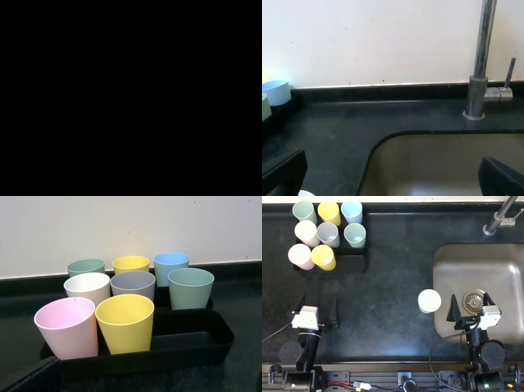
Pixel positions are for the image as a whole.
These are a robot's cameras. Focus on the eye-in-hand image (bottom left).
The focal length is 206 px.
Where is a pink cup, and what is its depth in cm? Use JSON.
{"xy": [68, 328], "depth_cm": 23.1}
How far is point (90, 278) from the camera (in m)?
0.361
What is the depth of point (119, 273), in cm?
38.4
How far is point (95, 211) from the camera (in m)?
0.408
